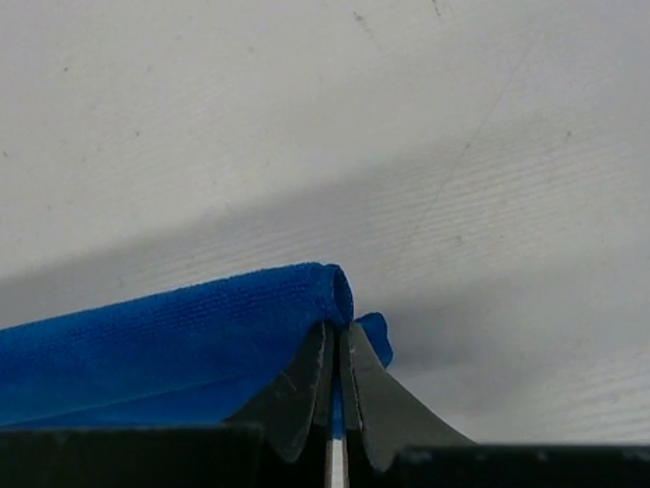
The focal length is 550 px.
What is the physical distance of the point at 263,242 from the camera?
0.317m

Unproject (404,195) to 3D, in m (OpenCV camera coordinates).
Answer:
(0.042, -0.026, 0.292)

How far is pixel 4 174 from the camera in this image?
0.383 meters

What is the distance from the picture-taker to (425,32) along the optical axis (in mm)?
295

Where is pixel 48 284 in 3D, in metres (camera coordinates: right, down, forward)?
(-0.182, 0.027, 0.365)

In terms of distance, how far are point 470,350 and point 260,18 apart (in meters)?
0.222

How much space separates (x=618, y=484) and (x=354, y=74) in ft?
0.968

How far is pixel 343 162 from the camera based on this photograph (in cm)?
30.5

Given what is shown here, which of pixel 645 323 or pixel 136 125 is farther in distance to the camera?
pixel 136 125

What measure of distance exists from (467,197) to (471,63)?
7.0cm

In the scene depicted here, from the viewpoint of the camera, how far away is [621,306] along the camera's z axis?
0.836ft

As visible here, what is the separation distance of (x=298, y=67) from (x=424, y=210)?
11.0 centimetres

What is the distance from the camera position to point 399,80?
0.298 m

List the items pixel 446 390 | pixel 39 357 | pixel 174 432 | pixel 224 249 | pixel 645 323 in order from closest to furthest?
1. pixel 174 432
2. pixel 39 357
3. pixel 645 323
4. pixel 446 390
5. pixel 224 249

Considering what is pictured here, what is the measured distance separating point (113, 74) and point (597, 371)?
0.331 meters

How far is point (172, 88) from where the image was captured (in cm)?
34.3

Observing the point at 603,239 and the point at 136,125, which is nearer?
the point at 603,239

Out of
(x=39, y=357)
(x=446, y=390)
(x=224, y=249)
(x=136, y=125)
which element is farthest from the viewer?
(x=136, y=125)

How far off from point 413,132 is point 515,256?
3.31 inches

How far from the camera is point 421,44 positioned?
29.5 centimetres

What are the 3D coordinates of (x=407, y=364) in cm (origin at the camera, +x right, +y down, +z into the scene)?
(4.3, 6.3, 28.6)

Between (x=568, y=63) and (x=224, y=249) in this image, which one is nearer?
(x=568, y=63)

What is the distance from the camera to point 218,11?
13.24 inches
